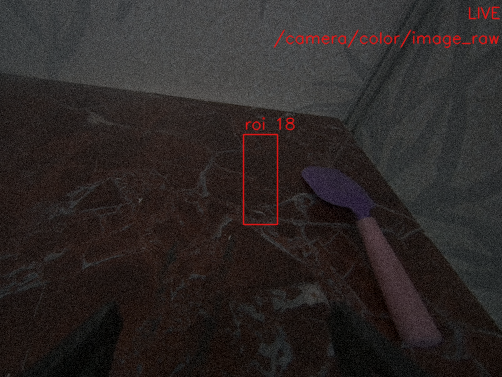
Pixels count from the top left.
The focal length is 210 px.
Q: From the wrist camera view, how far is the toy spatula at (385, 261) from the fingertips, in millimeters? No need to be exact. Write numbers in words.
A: one hundred seventy-nine millimetres
